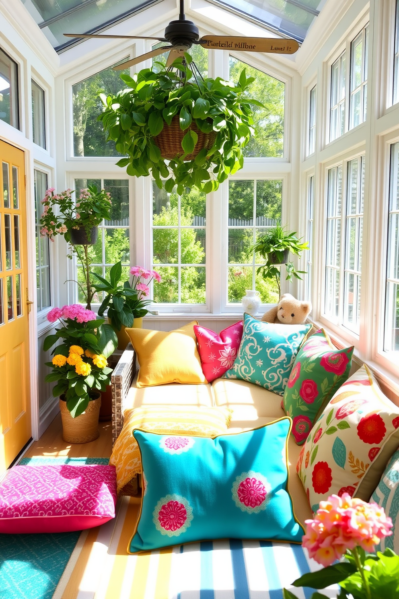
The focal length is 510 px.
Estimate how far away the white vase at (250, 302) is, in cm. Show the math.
Edges: (252, 289), (252, 315)
Real size ≈ 22.0 cm
Size in pixels = 315 - 289 = 26 px
Depth = focal length × real size / size in pixels = 510 × 22.0 / 26 = 431.5 cm
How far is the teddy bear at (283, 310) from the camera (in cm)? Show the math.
Edges: (264, 313), (306, 317)
Real size ≈ 31.9 cm
Size in pixels = √((306 - 264)² + (317 - 313)²) = 42 px
Depth = focal length × real size / size in pixels = 510 × 31.9 / 42 = 387.4 cm
